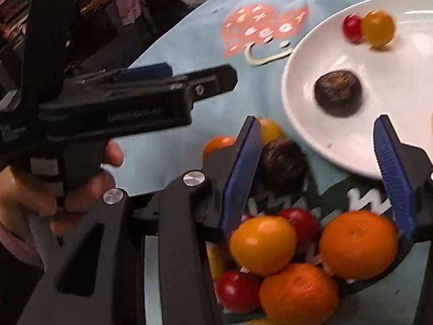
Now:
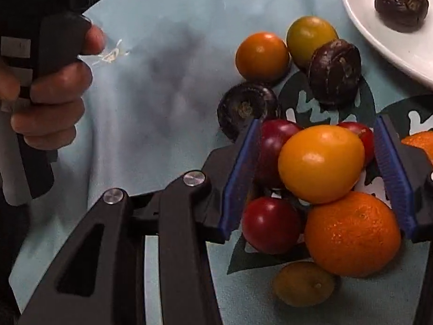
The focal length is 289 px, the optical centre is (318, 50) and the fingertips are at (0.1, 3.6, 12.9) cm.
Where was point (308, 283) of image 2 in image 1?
out of view
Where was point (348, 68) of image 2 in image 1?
[289, 162]
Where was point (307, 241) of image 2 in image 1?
[262, 303]
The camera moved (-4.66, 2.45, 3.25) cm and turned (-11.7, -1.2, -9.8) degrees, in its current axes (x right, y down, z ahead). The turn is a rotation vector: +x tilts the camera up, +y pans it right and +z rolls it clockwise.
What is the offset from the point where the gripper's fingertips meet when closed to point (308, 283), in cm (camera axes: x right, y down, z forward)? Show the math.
In image 1: out of view, so can't triangulate
Depth by eye ≈ 9.7 cm
Right of the camera ≈ -0.5 cm
Down from the camera ≈ 10.4 cm
From the fingertips = (right, down, depth) - fingertips = (-0.5, 10.4, 9.7) - (0.1, 3.6, 12.9) = (-0.6, 6.8, -3.2) cm
Between the fingers? no
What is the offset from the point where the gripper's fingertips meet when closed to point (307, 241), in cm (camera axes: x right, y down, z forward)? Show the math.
In image 1: (262, 303)
Lens distortion: too large to triangulate
Depth by eye ≈ 11.0 cm
Right of the camera ≈ -0.5 cm
Down from the camera ≈ 8.7 cm
From the fingertips = (right, down, depth) - fingertips = (-0.5, 8.7, 11.0) - (0.1, 3.6, 12.9) = (-0.6, 5.1, -1.9) cm
Between the fingers? no
